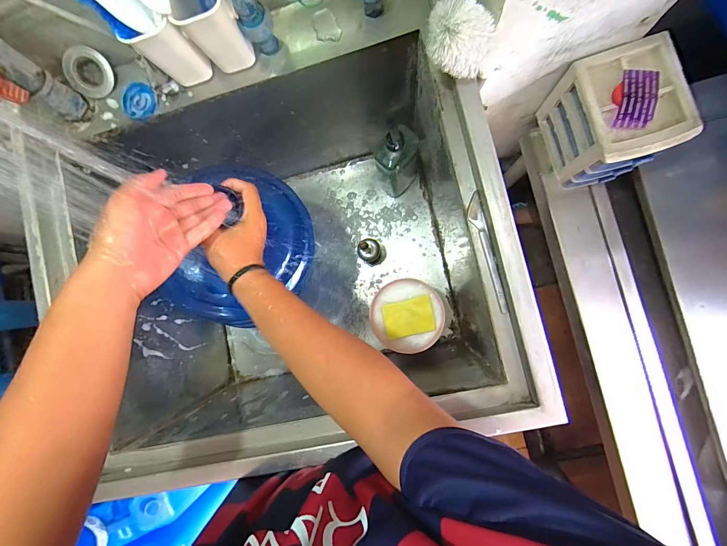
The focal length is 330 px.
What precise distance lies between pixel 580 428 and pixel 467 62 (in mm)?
1286

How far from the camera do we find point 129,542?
3.268 feet

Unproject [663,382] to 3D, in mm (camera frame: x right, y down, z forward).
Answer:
(525, 193, 582)

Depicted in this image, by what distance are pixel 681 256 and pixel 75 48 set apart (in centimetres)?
122.5

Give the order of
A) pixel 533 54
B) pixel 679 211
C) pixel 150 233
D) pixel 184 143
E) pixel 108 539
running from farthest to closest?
pixel 108 539 > pixel 679 211 > pixel 184 143 > pixel 533 54 > pixel 150 233

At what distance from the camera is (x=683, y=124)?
0.48 metres

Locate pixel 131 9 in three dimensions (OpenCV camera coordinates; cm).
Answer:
(-27.8, -31.6, 39.8)

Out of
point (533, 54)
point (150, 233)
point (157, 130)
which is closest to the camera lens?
point (150, 233)

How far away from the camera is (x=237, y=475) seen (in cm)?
46.5

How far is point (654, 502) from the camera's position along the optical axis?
62.7 centimetres

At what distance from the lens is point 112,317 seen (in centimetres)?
27.8

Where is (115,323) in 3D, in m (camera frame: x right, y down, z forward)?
(-0.209, 0.043, 0.280)

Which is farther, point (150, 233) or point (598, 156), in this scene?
point (598, 156)

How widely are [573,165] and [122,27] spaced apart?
2.248ft

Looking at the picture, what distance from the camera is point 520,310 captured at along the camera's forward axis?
416 millimetres

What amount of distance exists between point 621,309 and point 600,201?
20.4 cm

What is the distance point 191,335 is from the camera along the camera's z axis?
758 mm

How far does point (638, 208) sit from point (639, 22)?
0.34 m

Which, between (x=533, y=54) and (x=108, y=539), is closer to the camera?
(x=533, y=54)

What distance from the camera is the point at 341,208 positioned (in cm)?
85.8

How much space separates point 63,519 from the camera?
239 mm

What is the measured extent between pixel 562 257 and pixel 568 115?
0.819 ft
